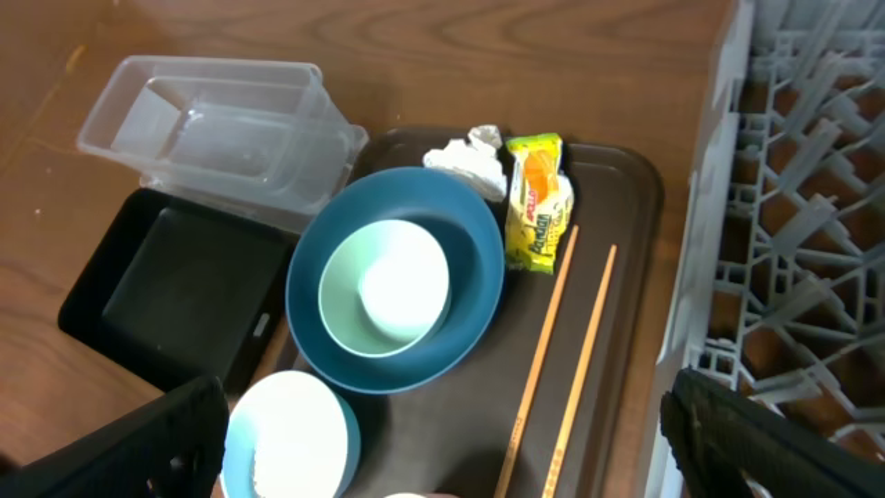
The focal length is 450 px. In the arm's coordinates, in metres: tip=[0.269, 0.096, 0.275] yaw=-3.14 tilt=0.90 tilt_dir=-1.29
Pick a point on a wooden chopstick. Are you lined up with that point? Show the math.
Wooden chopstick: at (573, 237)
Going straight down, the gripper lands at: (558, 440)
Error right in the picture ≈ 0.028 m
Error up in the picture ≈ 0.161 m
Picture right, in the arm's axes = (cos(yaw), sin(yaw)) = (cos(-3.14), sin(-3.14)) = (-1.000, -0.002)
Picture up, in the arm's axes = (-sin(yaw), cos(yaw)) = (0.002, -1.000)
Move = error right × picture right + error up × picture up = 0.028 × (-1.000, -0.002) + 0.161 × (0.002, -1.000) = (-0.028, -0.161) m
New position = tip + move = (0.269, 0.096) + (-0.028, -0.161) = (0.241, -0.065) m
Length of the move = √((-0.028)² + (-0.161)²) = 0.163 m
Lined up (within 0.02 m)? 0.163 ≥ 0.02, so no
